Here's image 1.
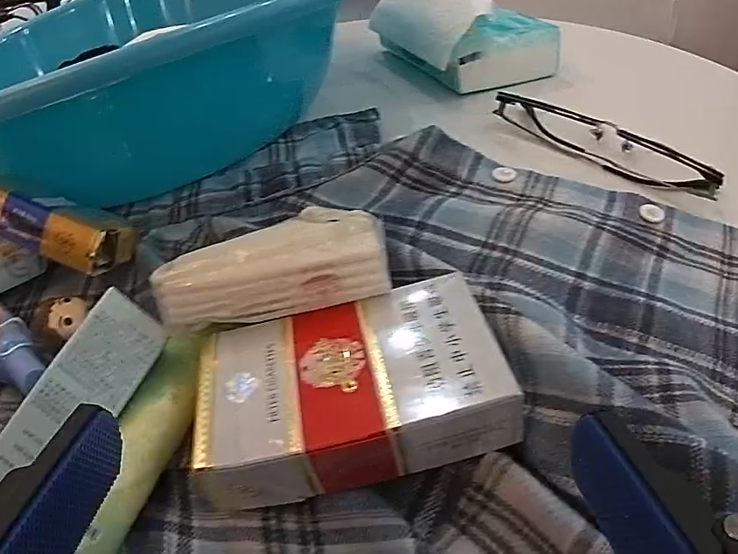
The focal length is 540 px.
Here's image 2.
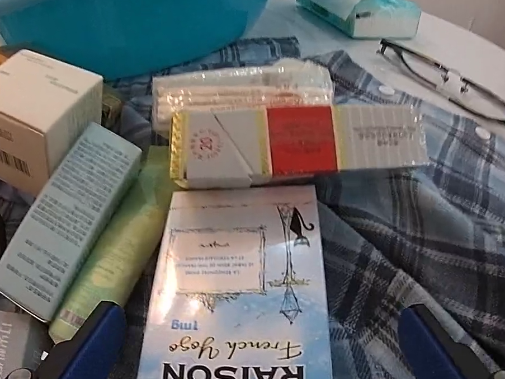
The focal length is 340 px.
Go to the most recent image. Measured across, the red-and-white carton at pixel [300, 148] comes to 0.9in.
